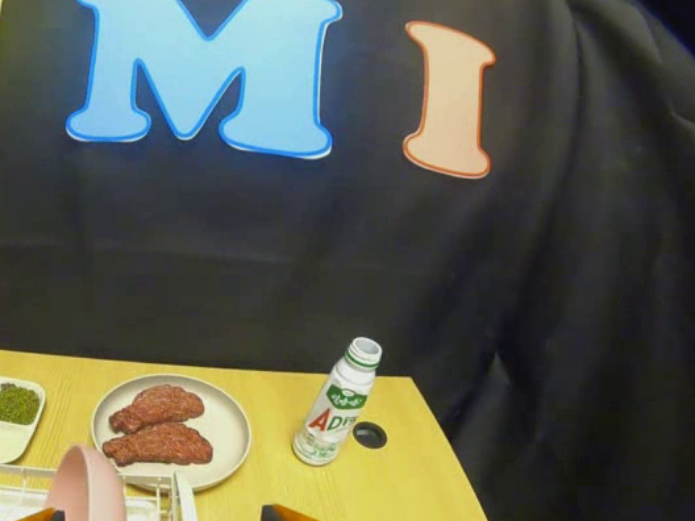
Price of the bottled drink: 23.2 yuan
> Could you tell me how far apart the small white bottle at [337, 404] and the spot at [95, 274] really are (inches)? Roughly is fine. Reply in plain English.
Approximately 16 inches.
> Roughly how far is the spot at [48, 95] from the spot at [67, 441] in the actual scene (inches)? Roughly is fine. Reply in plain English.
20 inches or so.
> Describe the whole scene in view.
A light wooden table stands in front of a black cloth backdrop with a large blue letter M and an orange letter I on it. On the table are a plate with two brown pieces of what looks like meat, a tilted white bottle with a green and red label, and a small white dish of green bits. A white rack holding a pink item is partly visible at the lower left.
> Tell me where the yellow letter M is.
The M is blue, at the upper left.
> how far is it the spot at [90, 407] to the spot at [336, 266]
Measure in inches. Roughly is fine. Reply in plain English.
~17 inches
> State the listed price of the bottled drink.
The bottled drink is listed at 23.2 yuan.
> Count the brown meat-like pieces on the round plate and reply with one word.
Two
